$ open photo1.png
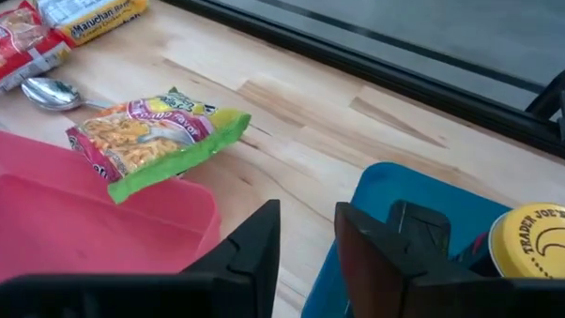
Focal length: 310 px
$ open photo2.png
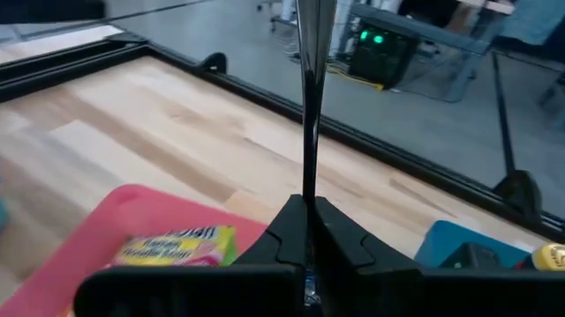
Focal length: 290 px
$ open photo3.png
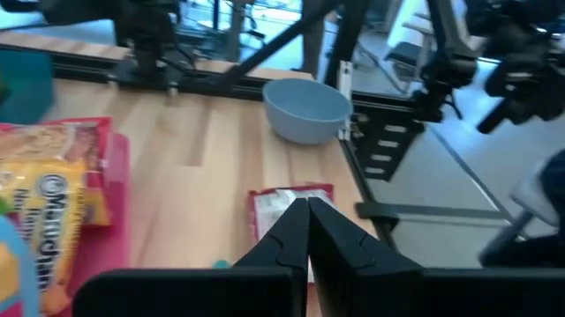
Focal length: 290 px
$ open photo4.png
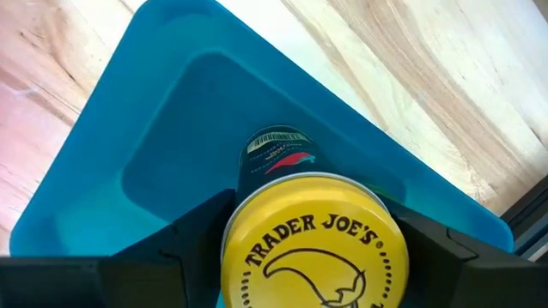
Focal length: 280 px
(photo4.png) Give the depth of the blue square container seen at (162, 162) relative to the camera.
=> 171 millimetres
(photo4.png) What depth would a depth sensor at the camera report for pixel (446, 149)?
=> 188 millimetres
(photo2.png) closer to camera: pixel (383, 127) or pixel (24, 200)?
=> pixel (24, 200)
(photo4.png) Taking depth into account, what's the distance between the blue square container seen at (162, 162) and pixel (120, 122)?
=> 33 millimetres
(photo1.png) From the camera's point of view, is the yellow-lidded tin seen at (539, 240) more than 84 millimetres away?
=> yep
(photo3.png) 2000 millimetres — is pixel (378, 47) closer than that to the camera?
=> nope
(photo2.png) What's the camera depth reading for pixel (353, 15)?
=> 2744 millimetres
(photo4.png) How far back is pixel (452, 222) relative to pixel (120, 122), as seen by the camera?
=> 35 millimetres
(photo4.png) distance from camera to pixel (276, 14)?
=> 156 millimetres
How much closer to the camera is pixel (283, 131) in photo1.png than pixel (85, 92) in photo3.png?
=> 191 millimetres
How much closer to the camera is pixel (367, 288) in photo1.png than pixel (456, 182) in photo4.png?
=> 119 millimetres
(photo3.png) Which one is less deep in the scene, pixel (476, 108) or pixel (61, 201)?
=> pixel (61, 201)
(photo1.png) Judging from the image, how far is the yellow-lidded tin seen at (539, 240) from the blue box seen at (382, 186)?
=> 91 millimetres
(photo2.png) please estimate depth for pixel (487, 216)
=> 422 millimetres
